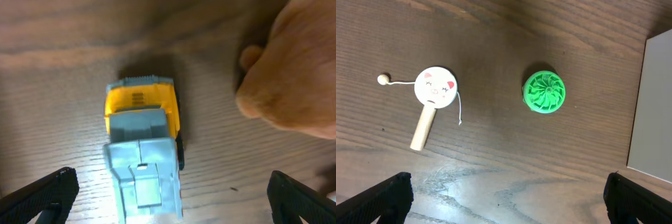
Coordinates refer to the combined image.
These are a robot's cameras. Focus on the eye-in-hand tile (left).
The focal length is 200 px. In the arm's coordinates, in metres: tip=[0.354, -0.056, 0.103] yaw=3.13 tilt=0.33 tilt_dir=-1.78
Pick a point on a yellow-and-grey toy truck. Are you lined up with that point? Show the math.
Yellow-and-grey toy truck: pixel (143, 155)
Where the gripper would land: (166, 159)
Gap right in the picture ≈ -0.014 m
Gap up in the picture ≈ 0.003 m
Picture right, in the arm's axes = (cos(yaw), sin(yaw)) = (cos(3.13), sin(3.13)) = (-1.000, 0.012)
Picture up, in the arm's axes = (-sin(yaw), cos(yaw)) = (-0.012, -1.000)
Move = gap right × picture right + gap up × picture up = -0.014 × (-1.000, 0.012) + 0.003 × (-0.012, -1.000) = (0.014, -0.003) m
New position = tip + move = (0.354, -0.056) + (0.014, -0.003) = (0.368, -0.059) m
Distance to move = √(0.014² + (-0.003)²) = 0.014 m
Lined up (within 0.02 m)? 0.014 < 0.02, so yes
